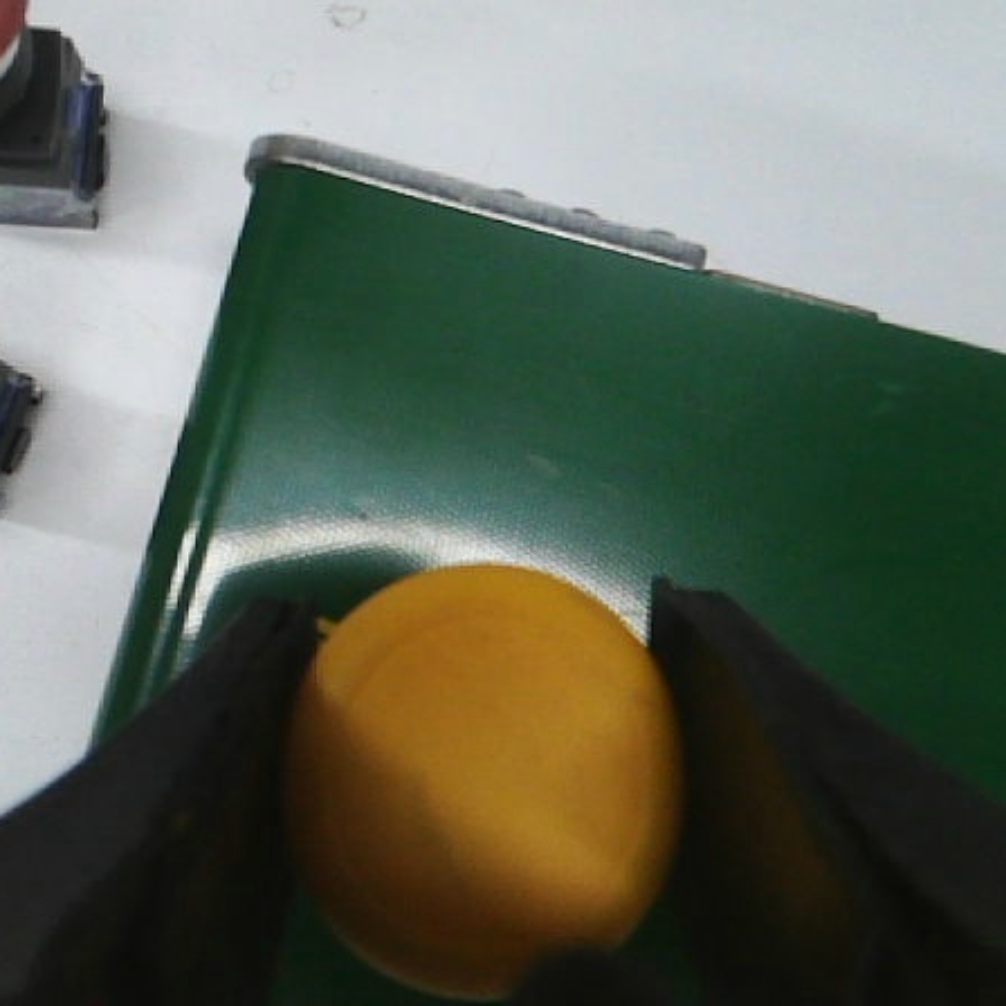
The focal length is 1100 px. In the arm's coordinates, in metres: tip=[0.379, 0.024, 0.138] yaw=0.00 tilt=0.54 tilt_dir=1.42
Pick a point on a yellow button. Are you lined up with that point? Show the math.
Yellow button: pixel (483, 753)
Going straight down, the gripper lands at: (474, 735)
Gap right in the picture ≈ -0.001 m
Gap up in the picture ≈ 0.000 m
Picture right, in the arm's axes = (cos(yaw), sin(yaw)) = (cos(0.00), sin(0.00)) = (1.000, 0.000)
Picture up, in the arm's axes = (-sin(yaw), cos(yaw)) = (0.000, 1.000)
Move = gap right × picture right + gap up × picture up = -0.001 × (1.000, 0.000) + 0.000 × (0.000, 1.000) = (-0.001, 0.000) m
New position = tip + move = (0.379, 0.024) + (-0.001, 0.000) = (0.378, 0.024) m
Length of the move = √((-0.001)² + 0.000²) = 0.001 m
Lined up (within 0.02 m)? 0.001 < 0.02, so yes
